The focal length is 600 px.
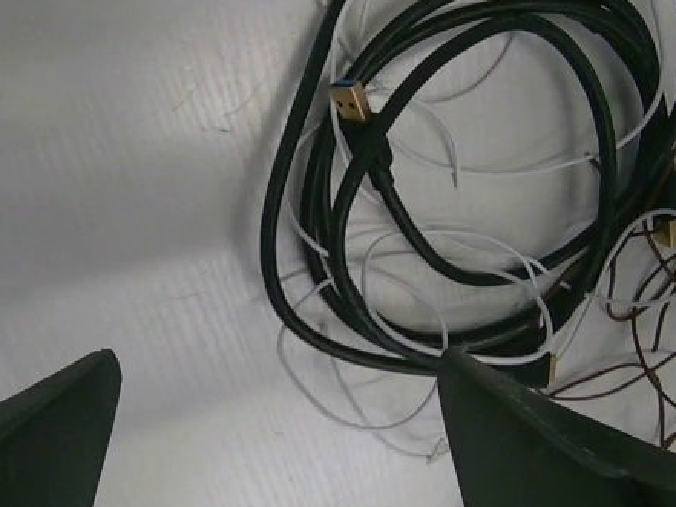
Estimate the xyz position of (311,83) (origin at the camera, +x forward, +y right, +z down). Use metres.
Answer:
(0.202, -0.009, -0.056)

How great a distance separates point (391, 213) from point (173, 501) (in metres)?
0.14

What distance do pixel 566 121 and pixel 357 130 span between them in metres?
0.10

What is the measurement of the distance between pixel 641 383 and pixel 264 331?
197mm

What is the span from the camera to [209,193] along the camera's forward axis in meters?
0.20

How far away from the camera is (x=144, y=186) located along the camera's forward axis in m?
0.20

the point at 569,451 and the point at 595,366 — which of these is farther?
the point at 595,366

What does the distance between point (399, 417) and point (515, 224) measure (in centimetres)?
9.4

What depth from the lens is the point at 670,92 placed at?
0.26 metres

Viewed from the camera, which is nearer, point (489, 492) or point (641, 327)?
point (489, 492)

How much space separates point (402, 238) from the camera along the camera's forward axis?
23.7cm

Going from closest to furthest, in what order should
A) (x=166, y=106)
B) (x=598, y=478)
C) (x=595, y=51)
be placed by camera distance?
(x=598, y=478) → (x=166, y=106) → (x=595, y=51)

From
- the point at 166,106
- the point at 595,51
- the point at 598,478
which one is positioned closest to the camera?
the point at 598,478

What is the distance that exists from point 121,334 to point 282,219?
71 millimetres

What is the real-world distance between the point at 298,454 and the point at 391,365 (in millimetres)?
55

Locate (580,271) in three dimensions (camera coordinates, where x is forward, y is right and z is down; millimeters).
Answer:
(265, 102, 8)

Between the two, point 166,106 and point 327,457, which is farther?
point 327,457

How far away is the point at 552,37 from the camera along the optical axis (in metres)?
0.22

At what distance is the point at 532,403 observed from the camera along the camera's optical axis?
0.352 ft

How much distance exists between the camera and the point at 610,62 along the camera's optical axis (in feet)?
0.82

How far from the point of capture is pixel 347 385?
245 mm

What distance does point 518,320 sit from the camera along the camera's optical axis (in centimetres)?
26.2

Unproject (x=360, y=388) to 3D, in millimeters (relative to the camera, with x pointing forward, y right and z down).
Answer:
(247, 9, 56)
